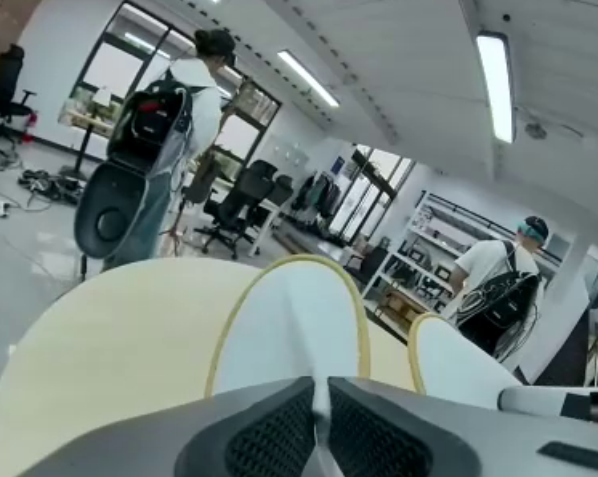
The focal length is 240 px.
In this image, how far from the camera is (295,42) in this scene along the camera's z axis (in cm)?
294.4

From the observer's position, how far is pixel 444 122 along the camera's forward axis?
9.178 ft

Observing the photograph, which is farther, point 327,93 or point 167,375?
point 327,93

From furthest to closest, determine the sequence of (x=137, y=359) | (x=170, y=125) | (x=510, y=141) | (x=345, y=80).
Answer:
1. (x=345, y=80)
2. (x=510, y=141)
3. (x=170, y=125)
4. (x=137, y=359)

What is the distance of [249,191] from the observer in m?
2.493

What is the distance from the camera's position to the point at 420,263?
310.1 centimetres

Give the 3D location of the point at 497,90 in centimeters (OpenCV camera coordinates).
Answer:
(149.2, -118.9, 137.8)

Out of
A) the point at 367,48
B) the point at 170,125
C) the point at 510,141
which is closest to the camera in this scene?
the point at 170,125

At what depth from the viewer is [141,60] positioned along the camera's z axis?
10.354 ft

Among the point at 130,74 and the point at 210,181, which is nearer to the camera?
the point at 210,181

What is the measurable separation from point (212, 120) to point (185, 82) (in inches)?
9.25

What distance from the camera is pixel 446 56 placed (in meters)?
1.774

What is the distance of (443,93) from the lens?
2.309m

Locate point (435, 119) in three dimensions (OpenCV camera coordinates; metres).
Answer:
(1.834, -1.685, 2.891)

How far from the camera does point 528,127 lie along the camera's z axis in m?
1.443

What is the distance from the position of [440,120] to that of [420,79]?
0.771 meters

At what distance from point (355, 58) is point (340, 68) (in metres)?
0.328

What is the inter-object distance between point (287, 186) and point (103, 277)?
3.080 meters

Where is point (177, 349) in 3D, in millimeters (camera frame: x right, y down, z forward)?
(-179, 157, 313)

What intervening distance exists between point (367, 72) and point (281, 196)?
2029 mm

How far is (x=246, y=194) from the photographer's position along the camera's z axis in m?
2.492

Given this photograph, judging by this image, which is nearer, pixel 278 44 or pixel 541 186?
pixel 541 186

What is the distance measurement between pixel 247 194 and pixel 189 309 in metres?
2.185
